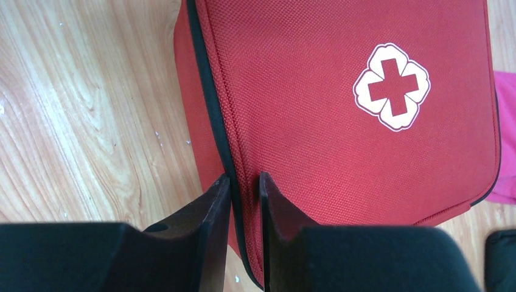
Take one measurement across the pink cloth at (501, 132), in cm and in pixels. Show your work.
Actual size: about 19.5 cm
Edges: (501, 72), (501, 202)
Size in the image = 202 - 72 = 130 px
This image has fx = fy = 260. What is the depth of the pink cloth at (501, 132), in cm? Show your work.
Distance from the camera = focal length * actual size / size in the image = 260 * 19.5 / 130 = 39.0 cm
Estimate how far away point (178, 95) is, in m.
0.22
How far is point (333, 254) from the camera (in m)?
0.03
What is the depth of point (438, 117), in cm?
19.5
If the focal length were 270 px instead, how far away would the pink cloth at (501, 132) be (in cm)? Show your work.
Distance from the camera = focal length * actual size / size in the image = 270 * 19.5 / 130 = 40.5 cm
